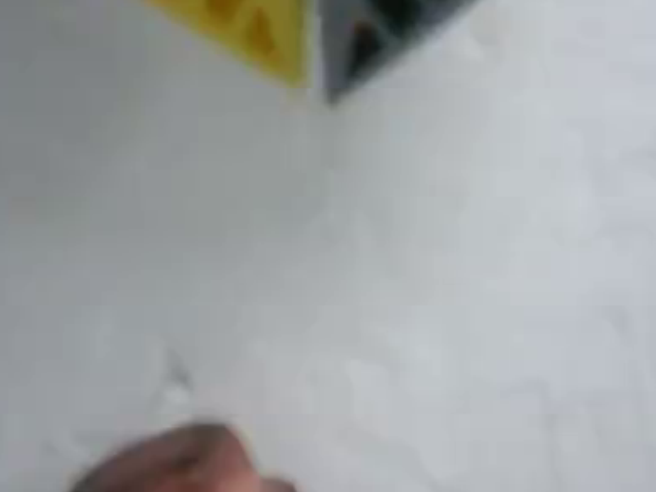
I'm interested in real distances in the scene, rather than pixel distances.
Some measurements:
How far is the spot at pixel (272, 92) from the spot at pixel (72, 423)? about 75 millimetres
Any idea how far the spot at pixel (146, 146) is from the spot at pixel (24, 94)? about 27 millimetres
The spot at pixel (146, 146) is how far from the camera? about 151 millimetres
